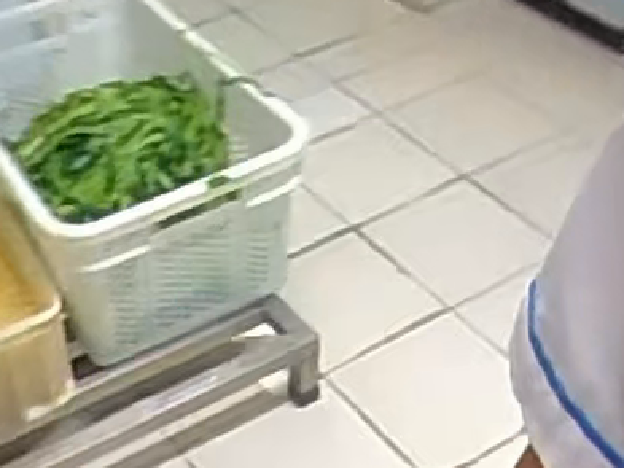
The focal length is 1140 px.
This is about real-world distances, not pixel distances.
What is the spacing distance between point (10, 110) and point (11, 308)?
0.54 metres

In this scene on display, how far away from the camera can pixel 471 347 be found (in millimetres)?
2085

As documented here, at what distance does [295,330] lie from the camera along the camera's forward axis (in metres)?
1.96

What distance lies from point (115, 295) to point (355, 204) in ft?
2.56

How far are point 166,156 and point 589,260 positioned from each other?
1.57 metres

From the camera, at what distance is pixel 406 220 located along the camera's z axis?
2.41 m

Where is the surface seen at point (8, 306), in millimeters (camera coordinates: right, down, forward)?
(-491, 117, 1821)

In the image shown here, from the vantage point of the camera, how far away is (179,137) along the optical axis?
1961 mm

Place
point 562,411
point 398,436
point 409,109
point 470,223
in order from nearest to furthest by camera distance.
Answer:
point 562,411
point 398,436
point 470,223
point 409,109

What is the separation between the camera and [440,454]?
191.2 cm

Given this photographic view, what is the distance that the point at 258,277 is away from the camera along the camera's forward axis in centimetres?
193.6

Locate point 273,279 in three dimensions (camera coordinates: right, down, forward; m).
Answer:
(-0.068, 0.079, 1.993)

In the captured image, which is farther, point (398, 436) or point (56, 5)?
point (56, 5)

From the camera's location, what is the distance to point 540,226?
2385 millimetres

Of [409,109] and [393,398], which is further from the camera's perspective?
[409,109]

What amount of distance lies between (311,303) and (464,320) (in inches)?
11.55

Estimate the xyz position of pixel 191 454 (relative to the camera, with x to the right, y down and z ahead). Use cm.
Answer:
(-20.7, 38.1, 195.8)

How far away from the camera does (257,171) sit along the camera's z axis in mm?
1729

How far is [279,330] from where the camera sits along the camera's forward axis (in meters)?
1.96

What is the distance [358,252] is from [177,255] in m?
0.65

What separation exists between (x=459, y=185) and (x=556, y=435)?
210.8 centimetres

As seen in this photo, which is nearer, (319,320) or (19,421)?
(19,421)

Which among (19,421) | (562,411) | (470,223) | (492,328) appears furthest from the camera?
(470,223)
